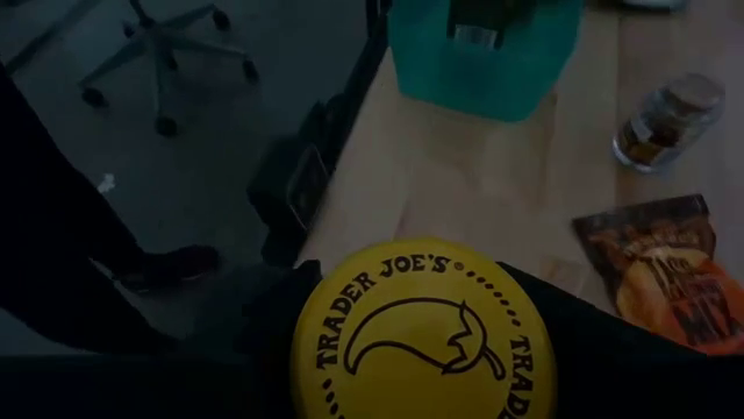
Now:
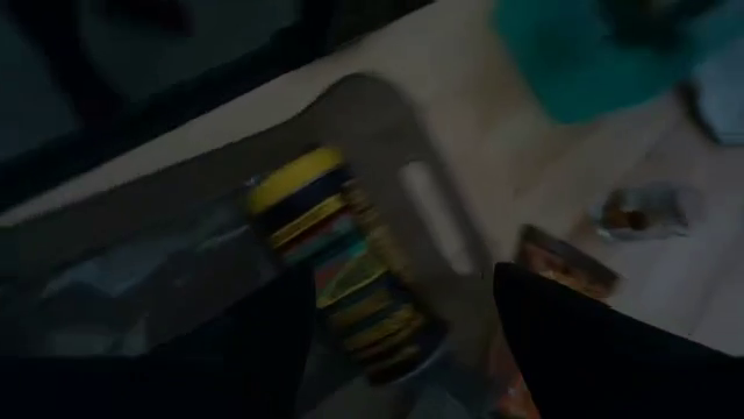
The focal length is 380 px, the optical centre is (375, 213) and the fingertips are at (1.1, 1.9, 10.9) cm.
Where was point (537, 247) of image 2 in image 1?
[600, 232]
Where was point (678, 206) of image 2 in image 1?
[685, 102]
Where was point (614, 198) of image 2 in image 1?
[628, 135]
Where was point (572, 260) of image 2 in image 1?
[646, 217]
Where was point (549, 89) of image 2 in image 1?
[484, 105]
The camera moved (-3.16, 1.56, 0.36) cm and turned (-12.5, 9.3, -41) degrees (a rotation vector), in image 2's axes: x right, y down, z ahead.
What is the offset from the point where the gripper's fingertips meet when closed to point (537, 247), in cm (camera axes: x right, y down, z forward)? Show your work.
Match in image 1: (600, 232)
Lens distortion: small
Without the rotation = (600, 232) rotated by (12.5, -9.3, 41) degrees = (490, 267)
Parallax in x = 490 - 537 = -47 px
Pixels from centre = 490 - 375 = 115 px
Depth = (focal length * move right - pixels from centre * move ahead) / parallax = (380 * (-3.16) - 115 * 0.36) / (-47) = (-1200.8 - 41.4) / (-47) = -1242.2 / (-47) = 26.4 cm
Right of the camera = (x - centre x) * depth / focal length = (537 - 375) * 26.4 / 380 = 11.3 cm
Down from the camera = (y - centre y) * depth / focal length = (247 - 213) * 26.4 / 380 = 2.4 cm
From the fingertips = (right, down, depth) - fingertips = (11.3, 2.4, 26.4) - (1.1, 1.9, 10.9) = (10.2, 0.5, 15.5) cm
Is that point where the fingertips would close? no
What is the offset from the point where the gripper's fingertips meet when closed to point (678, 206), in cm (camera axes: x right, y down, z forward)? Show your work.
Match in image 1: (685, 102)
Lens distortion: small
Without the rotation = (685, 102) rotated by (12.5, -9.3, 41) degrees = (626, 229)
Parallax in x = 626 - 678 = -52 px
Pixels from centre = 626 - 375 = 251 px
Depth = (focal length * move right - pixels from centre * move ahead) / parallax = (380 * (-3.16) - 251 * 0.36) / (-52) = (-1200.8 - 90.36) / (-52) = -1291.16 / (-52) = 24.8 cm
Right of the camera ~ 20.0 cm
Down from the camera ~ -0.4 cm
From the fingertips = (right, down, depth) - fingertips = (20.0, -0.4, 24.8) - (1.1, 1.9, 10.9) = (18.9, -2.3, 13.9) cm
Is that point where the fingertips would close? no
